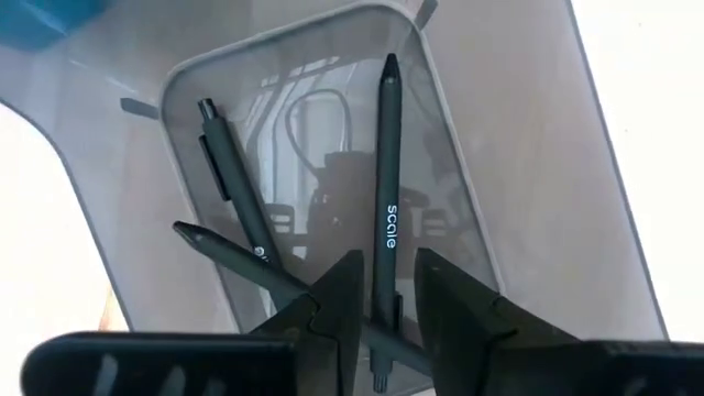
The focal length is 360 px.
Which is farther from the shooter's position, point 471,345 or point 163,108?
point 163,108

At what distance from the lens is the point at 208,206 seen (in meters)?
0.161

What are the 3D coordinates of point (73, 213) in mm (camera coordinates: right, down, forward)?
(-128, 6, 160)

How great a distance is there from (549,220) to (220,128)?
0.512 ft

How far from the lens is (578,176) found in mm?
165

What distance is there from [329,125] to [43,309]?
15.6 centimetres

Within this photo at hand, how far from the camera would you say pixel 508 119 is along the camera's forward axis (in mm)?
163

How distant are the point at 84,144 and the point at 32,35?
0.051 metres

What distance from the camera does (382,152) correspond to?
6.07 inches

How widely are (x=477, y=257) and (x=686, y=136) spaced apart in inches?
4.44

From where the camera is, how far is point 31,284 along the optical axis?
0.528 ft

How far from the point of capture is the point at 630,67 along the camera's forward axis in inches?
6.40

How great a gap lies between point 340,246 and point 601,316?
5.07 inches

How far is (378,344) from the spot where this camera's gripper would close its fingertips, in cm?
6.1

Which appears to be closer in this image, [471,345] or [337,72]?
[471,345]

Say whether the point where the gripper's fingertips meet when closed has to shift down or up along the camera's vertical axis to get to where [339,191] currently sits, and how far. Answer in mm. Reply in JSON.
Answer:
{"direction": "up", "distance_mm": 23}

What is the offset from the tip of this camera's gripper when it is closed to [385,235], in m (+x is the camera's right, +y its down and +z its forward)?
(0.003, -0.004, 0.044)

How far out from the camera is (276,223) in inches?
6.40

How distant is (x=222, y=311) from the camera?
0.164 meters

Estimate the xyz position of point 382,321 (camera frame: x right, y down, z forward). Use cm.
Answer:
(1.2, 5.3, 15.6)

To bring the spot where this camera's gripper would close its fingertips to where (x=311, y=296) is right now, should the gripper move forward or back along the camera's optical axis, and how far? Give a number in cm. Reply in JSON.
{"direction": "back", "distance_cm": 3.9}

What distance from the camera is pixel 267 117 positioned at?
16.0 cm

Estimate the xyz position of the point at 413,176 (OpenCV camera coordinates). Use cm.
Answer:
(2.6, -1.1, 16.3)
